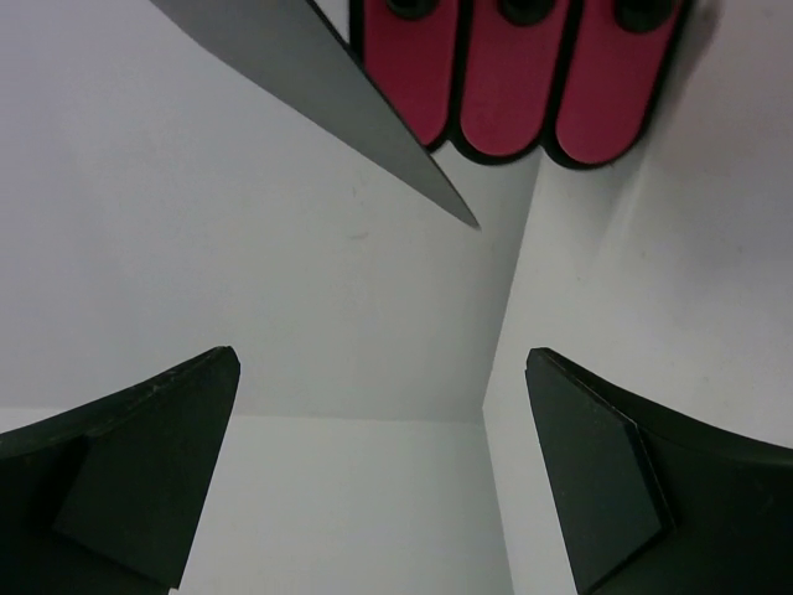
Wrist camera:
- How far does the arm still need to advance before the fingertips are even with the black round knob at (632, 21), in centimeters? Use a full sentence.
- In the gripper's forward direction, the gap from the tips to the black round knob at (632, 21) measures 17.8 cm.
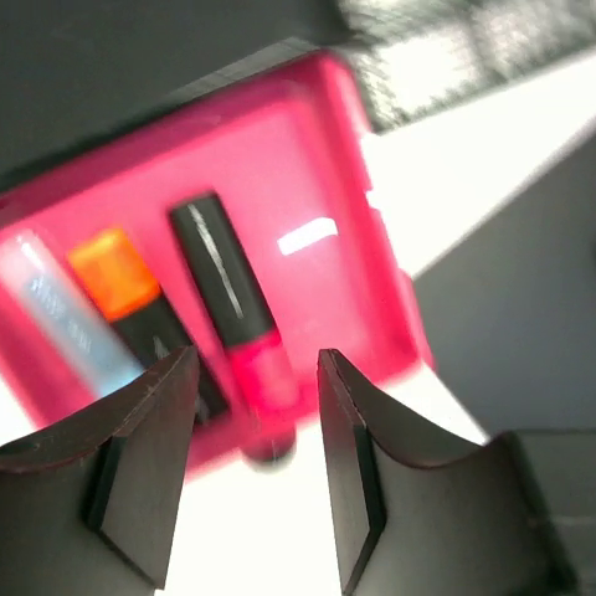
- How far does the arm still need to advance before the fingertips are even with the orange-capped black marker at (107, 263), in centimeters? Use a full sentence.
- In the gripper's forward direction, the gap from the tips to the orange-capped black marker at (107, 263) measures 5.9 cm.
